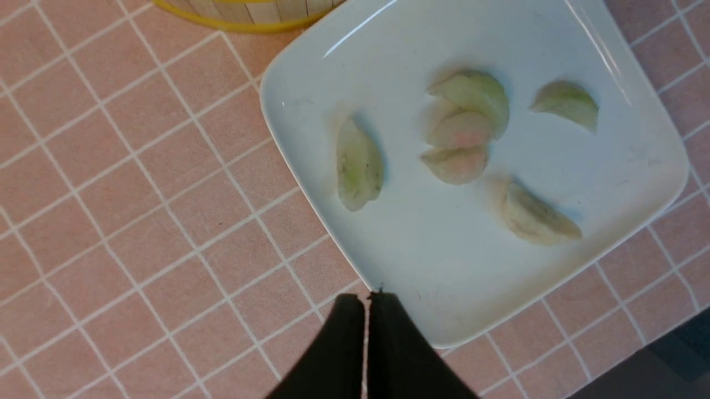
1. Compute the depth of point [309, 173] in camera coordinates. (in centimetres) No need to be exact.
34 centimetres
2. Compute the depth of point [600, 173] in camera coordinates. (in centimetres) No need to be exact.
36 centimetres
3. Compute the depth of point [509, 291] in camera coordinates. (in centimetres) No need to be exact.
36 centimetres
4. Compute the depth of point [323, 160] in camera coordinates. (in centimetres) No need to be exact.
34 centimetres
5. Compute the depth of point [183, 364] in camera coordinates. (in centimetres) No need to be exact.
35 centimetres
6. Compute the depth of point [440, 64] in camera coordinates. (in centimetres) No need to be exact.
35 centimetres
